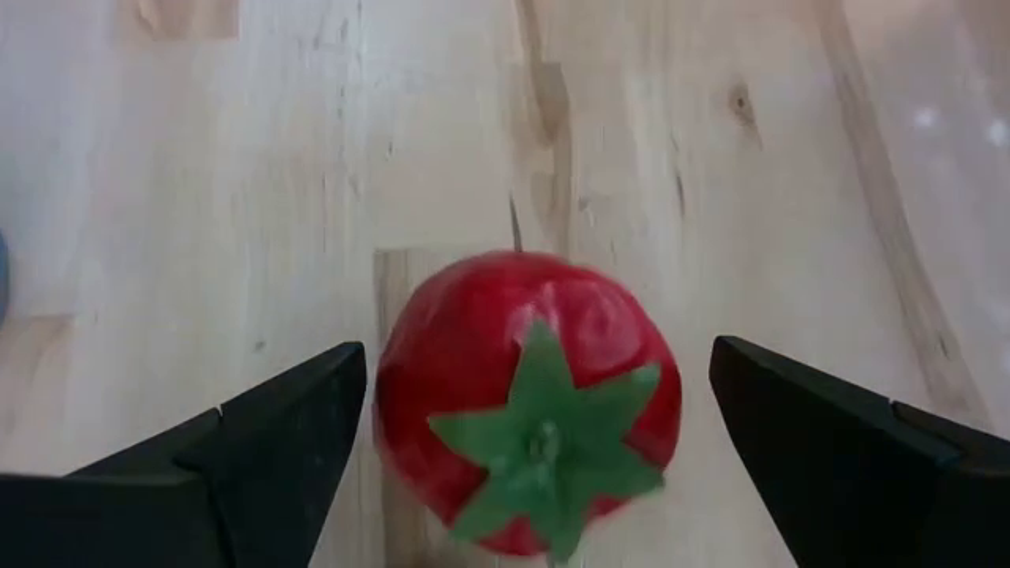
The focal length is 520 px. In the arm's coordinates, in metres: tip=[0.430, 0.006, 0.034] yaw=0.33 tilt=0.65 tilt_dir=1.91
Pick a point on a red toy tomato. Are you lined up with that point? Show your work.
Red toy tomato: pixel (527, 392)
Spot straight below the gripper: (552, 366)
Error right in the picture ≈ -0.006 m
Error up in the picture ≈ -0.006 m
Picture right, in the arm's axes = (cos(yaw), sin(yaw)) = (cos(0.33), sin(0.33)) = (0.946, 0.324)
Picture up, in the arm's axes = (-sin(yaw), cos(yaw)) = (-0.324, 0.946)
Move = error right × picture right + error up × picture up = -0.006 × (0.946, 0.324) + (-0.006) × (-0.324, 0.946) = (-0.004, -0.008) m
Goal = tip + move = (0.430, 0.006) + (-0.004, -0.008) = (0.426, -0.002) m
Distance to move = √((-0.004)² + (-0.008)²) = 0.009 m
Lined up (within 0.02 m)? 0.009 < 0.02, so yes
